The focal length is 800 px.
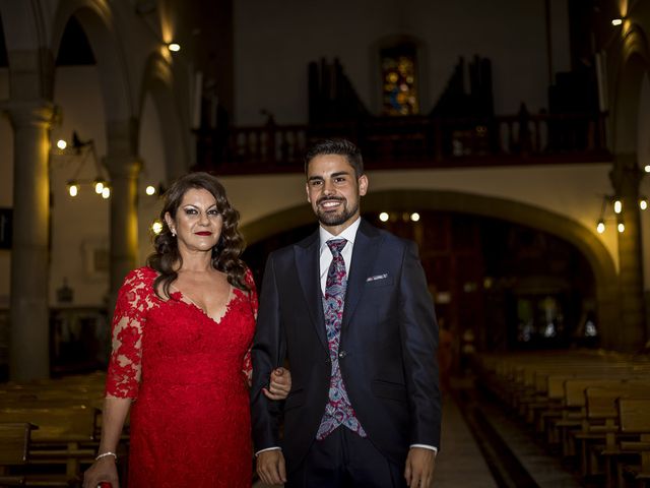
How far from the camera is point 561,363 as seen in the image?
9.30m

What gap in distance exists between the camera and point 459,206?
48.4 ft

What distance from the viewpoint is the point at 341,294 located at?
2713mm

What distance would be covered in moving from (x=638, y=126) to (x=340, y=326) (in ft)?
40.8

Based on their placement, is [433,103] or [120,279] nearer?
[120,279]

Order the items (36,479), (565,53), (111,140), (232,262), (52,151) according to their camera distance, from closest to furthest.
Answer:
(232,262), (36,479), (111,140), (52,151), (565,53)

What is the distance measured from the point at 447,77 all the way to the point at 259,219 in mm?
6508

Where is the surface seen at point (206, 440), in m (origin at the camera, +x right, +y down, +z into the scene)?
(-0.42, 0.69, 2.82)

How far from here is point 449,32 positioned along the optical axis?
18469mm

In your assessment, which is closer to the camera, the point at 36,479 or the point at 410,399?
the point at 410,399

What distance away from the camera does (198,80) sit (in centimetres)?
1486

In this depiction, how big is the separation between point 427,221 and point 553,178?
4.91m

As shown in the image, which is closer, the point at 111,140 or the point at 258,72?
the point at 111,140

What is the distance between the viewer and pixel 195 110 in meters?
14.8

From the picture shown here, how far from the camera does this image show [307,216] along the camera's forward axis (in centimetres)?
1471

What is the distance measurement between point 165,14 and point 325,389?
1178 cm

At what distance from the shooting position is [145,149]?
14.7 m

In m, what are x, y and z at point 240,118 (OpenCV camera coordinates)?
(-1.96, -2.89, 18.42)

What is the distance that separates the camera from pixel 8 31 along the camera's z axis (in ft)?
27.2

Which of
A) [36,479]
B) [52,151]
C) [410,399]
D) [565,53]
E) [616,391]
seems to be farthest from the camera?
[565,53]

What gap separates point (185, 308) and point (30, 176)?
20.1 feet

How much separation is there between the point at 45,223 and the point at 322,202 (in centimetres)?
652

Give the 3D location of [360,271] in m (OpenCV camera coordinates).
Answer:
(0.12, 0.09, 2.68)
